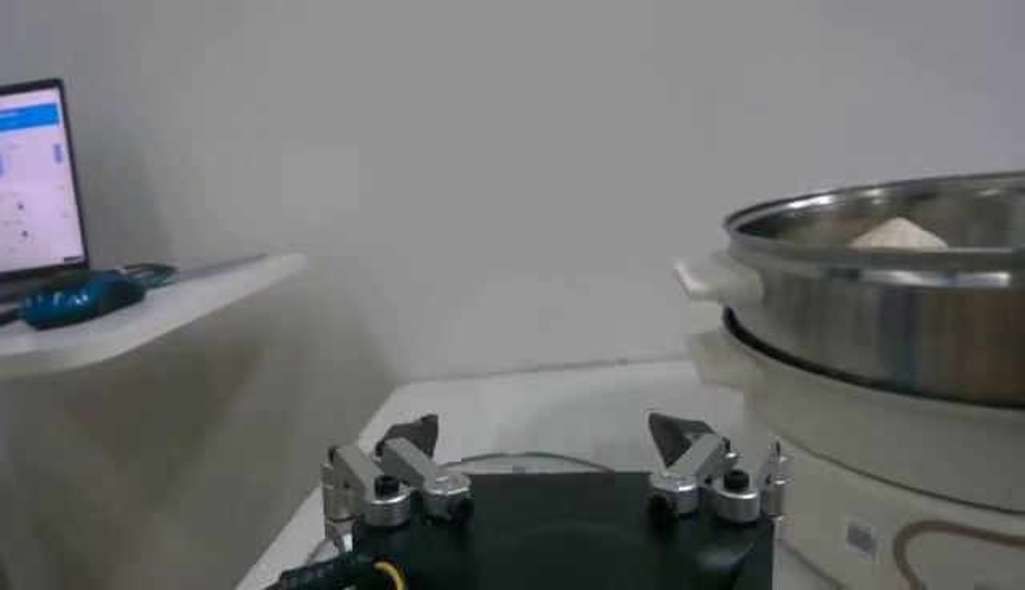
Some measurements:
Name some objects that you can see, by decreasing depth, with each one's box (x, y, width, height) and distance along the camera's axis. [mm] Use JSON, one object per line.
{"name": "laptop", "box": [0, 80, 90, 221], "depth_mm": 668}
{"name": "blue computer mouse", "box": [21, 271, 126, 59], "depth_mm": 406}
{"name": "white electric steamer pot", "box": [676, 173, 349, 417], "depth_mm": 255}
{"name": "metal steamer basket", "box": [677, 173, 348, 234], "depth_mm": 233}

